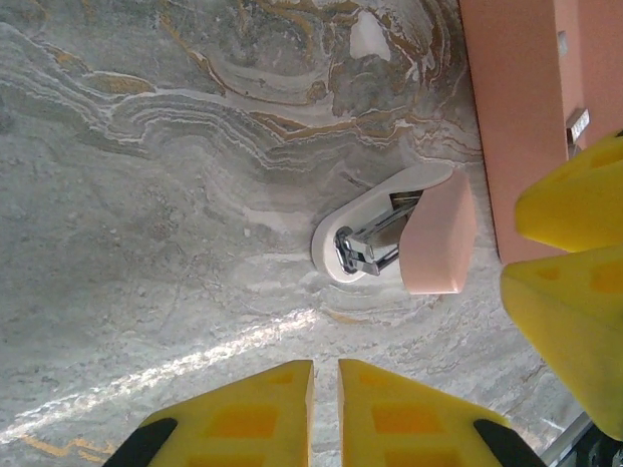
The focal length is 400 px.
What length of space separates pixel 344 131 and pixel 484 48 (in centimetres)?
8.7

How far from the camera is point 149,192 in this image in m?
0.115

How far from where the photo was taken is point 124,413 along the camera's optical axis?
12.0 cm

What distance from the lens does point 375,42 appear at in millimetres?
155

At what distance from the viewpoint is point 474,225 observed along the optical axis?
0.145m

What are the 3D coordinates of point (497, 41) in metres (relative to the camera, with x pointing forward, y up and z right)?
(0.173, 0.086, 0.083)

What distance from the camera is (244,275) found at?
136mm

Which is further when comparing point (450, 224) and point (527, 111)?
point (527, 111)

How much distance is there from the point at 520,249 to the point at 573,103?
0.115 metres

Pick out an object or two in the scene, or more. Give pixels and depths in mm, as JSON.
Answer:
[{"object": "staple strip", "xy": [576, 121], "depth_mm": 245}, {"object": "salmon-pink tray", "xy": [511, 112], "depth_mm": 176}]

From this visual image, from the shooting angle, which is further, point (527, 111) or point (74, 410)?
point (527, 111)

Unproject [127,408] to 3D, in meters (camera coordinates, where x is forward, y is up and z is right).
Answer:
(0.120, -0.053, -0.056)

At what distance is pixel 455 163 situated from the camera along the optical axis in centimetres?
19.3

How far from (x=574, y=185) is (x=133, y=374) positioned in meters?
0.143

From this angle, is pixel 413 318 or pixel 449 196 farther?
pixel 413 318

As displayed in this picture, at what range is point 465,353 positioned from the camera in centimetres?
22.2

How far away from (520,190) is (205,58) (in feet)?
0.495

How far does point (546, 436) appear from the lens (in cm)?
30.5
